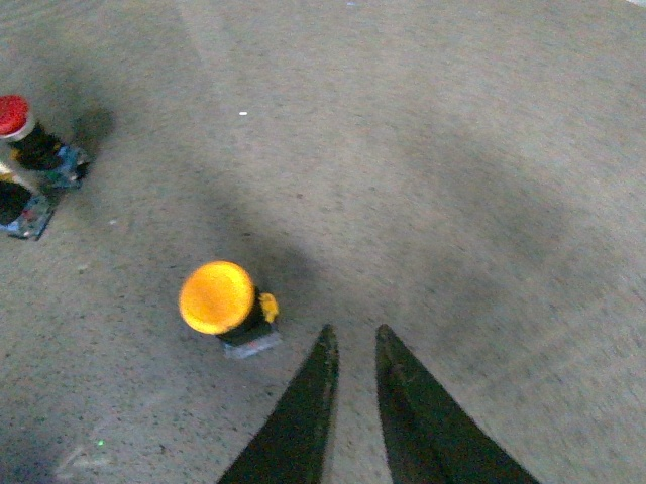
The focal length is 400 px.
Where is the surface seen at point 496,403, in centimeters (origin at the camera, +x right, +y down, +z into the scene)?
(10.0, 9.1, 23.2)

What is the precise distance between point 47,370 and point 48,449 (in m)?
0.051

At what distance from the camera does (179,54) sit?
0.420 m

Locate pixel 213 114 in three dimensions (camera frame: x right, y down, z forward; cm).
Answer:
(-10.2, -12.4, 37.4)

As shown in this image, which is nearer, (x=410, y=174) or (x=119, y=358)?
(x=119, y=358)

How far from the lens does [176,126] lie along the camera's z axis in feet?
1.214

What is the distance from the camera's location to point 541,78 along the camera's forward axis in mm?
362

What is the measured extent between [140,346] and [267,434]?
242 millimetres

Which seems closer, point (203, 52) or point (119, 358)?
point (119, 358)

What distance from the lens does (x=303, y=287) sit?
281mm

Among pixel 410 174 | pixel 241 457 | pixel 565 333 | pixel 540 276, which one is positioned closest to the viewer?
pixel 241 457

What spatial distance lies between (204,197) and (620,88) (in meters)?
0.369

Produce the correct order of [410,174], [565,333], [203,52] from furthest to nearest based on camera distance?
[203,52] → [410,174] → [565,333]

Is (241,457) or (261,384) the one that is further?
(261,384)

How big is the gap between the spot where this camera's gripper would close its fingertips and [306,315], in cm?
17.3

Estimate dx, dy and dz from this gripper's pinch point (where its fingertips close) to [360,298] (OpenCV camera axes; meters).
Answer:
(0.018, 0.013, 0.173)

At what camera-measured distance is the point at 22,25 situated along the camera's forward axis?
0.467 metres

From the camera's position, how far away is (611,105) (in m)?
0.337

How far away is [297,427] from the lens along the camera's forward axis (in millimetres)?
65

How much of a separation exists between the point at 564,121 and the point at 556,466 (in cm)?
26.5

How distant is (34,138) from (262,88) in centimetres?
19.6

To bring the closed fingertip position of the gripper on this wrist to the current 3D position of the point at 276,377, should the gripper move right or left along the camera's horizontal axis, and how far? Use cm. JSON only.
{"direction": "left", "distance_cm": 3.7}

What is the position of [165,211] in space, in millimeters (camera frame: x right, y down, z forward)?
(-129, -29, 326)

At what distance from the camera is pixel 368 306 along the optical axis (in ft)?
0.887

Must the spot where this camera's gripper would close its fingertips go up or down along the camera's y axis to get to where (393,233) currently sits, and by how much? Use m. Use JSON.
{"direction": "up", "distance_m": 0.032}

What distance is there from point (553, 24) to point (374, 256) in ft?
1.049

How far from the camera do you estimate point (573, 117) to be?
1.099 ft
